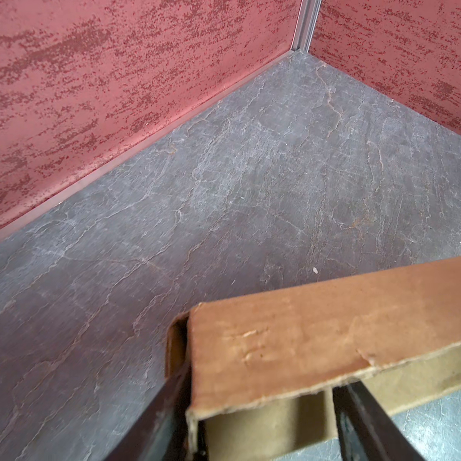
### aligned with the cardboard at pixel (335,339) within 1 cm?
nope

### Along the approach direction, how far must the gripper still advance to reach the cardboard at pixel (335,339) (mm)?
7 mm

